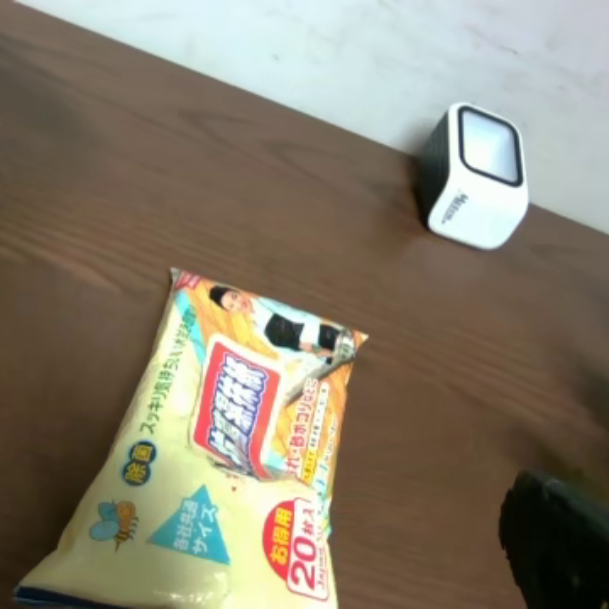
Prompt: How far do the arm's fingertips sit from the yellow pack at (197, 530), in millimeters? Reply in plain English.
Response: Distance from the claw tips to the yellow pack at (197, 530) is estimated at 130 mm.

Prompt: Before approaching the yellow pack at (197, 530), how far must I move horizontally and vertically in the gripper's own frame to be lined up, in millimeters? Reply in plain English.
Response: The sideways and vertical offset from the gripper's axis to the yellow pack at (197, 530) is 15 mm left and 100 mm down.

